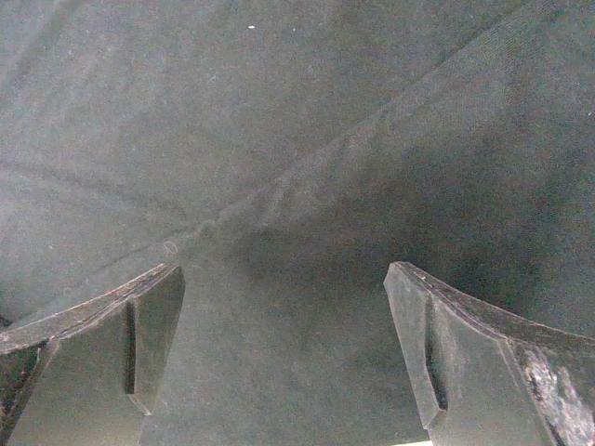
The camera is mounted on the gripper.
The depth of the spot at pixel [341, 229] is 15.4 centimetres.
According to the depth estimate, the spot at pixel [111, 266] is 21.4 centimetres from the camera.
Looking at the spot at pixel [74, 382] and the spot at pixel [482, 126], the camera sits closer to the spot at pixel [74, 382].
